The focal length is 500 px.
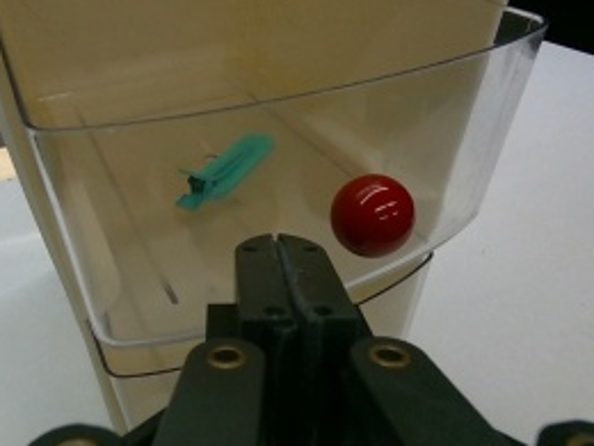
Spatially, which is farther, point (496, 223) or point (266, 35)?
point (496, 223)

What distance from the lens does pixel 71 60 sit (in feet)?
0.813

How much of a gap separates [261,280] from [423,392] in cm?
3.8

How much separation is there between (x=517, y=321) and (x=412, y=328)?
0.056 m

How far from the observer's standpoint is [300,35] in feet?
0.743

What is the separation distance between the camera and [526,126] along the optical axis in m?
0.447

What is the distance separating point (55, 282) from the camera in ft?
0.895

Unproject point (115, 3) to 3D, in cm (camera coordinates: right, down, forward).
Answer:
(-9.0, -10.9, 24.0)

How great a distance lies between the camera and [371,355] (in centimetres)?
7.4

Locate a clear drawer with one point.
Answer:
[254,197]

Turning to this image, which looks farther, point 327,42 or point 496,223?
point 496,223

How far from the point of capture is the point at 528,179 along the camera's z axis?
0.381m

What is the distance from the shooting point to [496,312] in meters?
0.274

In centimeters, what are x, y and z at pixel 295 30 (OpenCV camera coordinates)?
(-0.1, -8.7, 22.9)

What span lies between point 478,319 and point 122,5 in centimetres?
24.2

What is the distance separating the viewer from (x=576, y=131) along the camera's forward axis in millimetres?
442

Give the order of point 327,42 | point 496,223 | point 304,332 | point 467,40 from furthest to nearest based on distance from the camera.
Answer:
point 496,223 → point 327,42 → point 467,40 → point 304,332

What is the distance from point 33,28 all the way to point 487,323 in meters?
0.272
